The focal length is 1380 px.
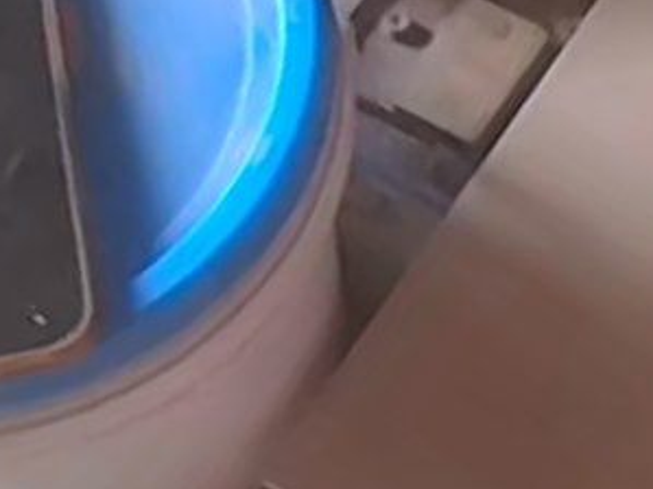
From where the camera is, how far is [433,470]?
0.476 metres

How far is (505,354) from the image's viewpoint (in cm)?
49.6

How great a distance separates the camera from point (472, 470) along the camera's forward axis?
475mm

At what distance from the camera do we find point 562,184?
0.525 metres

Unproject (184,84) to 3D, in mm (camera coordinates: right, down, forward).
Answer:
(-40, -45, 399)

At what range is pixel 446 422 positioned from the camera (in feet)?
1.588

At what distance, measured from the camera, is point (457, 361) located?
0.495 metres

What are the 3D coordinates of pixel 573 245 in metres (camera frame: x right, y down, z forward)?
(0.093, 0.000, 0.513)

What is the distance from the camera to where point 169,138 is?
15.36 inches

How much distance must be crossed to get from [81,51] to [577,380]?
20.8 centimetres

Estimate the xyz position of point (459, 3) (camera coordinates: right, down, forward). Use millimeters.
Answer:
(55, -99, 572)

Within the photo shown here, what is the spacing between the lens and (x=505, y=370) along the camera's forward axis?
1.619ft

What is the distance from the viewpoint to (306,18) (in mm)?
391
